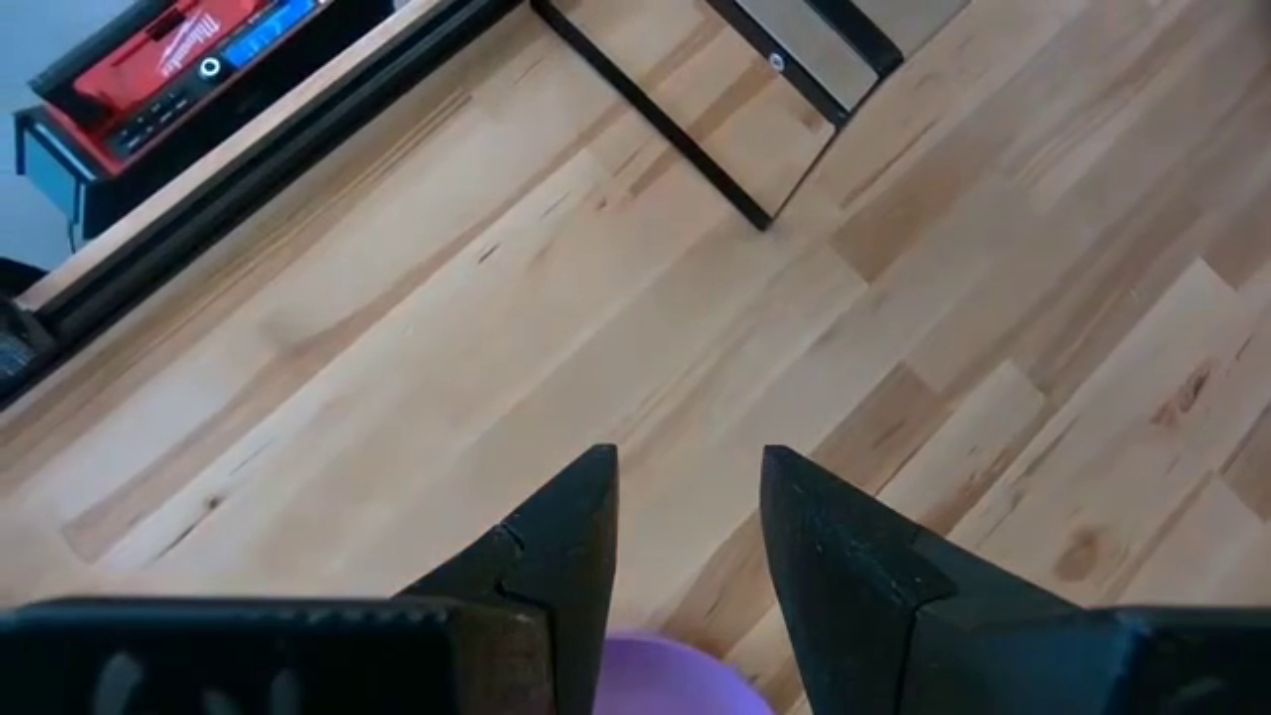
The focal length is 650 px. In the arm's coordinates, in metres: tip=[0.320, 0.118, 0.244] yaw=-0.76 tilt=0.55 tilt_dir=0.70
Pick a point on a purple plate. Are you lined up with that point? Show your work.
Purple plate: at (664, 678)
Going straight down, the gripper lands at: (629, 489)
Gap right in the image: about 0.018 m
Gap up in the image: about -0.097 m
Image right, in the arm's axes = (cos(yaw), sin(yaw)) = (cos(-0.76), sin(-0.76)) = (0.725, -0.689)
Image up, in the arm's axes = (-sin(yaw), cos(yaw)) = (0.689, 0.725)
Move = gap right * image right + gap up * image up = 0.018 * (0.725, -0.689) + (-0.097) * (0.689, 0.725) = (-0.054, -0.083) m
New position = tip + move = (0.320, 0.118) + (-0.054, -0.083) = (0.266, 0.035) m
Distance to move = sqrt((-0.054)^2 + (-0.083)^2) = 0.099 m
Lined up (within 0.02 m)? 0.099 >= 0.02, so no
